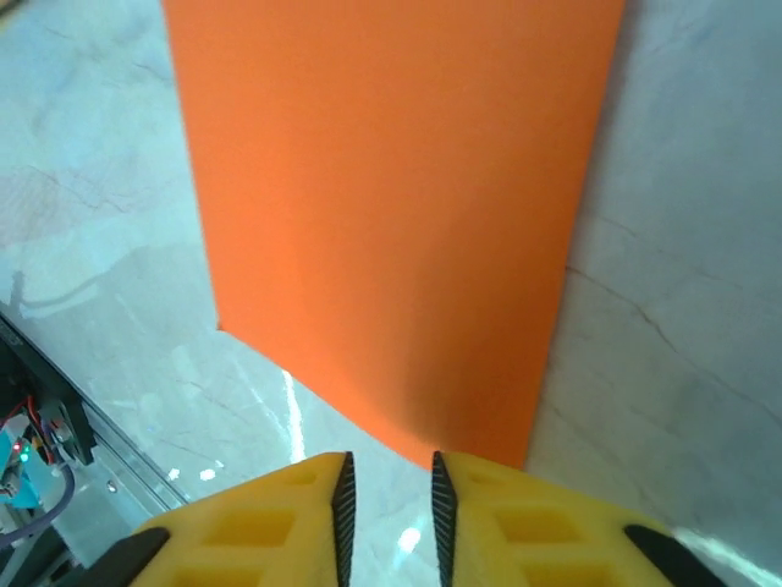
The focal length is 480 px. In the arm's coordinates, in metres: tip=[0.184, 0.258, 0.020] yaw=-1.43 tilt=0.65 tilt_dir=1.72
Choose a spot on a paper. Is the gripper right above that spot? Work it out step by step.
Paper: at (391, 208)
Where the gripper would land: (435, 431)
Gap right in the picture ≈ -0.010 m
Gap up in the picture ≈ 0.048 m
Picture right, in the arm's axes = (cos(yaw), sin(yaw)) = (cos(-1.43), sin(-1.43)) = (0.140, -0.990)
Picture up, in the arm's axes = (-sin(yaw), cos(yaw)) = (0.990, 0.140)
Move = gap right × picture right + gap up × picture up = -0.010 × (0.140, -0.990) + 0.048 × (0.990, 0.140) = (0.046, 0.017) m
New position = tip + move = (0.184, 0.258) + (0.046, 0.017) = (0.230, 0.275) m
Distance to move = √(0.046² + 0.017²) = 0.049 m
Lined up (within 0.02 m)? 0.049 ≥ 0.02, so no
